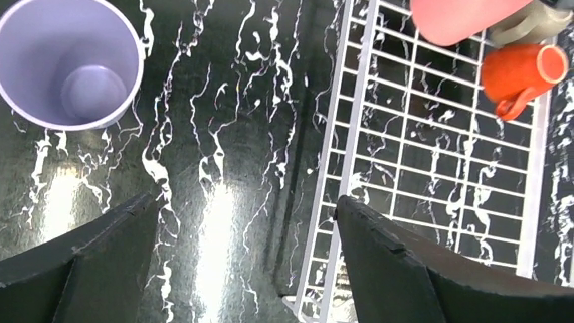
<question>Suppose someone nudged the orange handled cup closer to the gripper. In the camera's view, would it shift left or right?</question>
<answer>Left</answer>
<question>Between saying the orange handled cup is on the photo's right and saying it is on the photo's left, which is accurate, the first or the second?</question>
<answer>The first</answer>
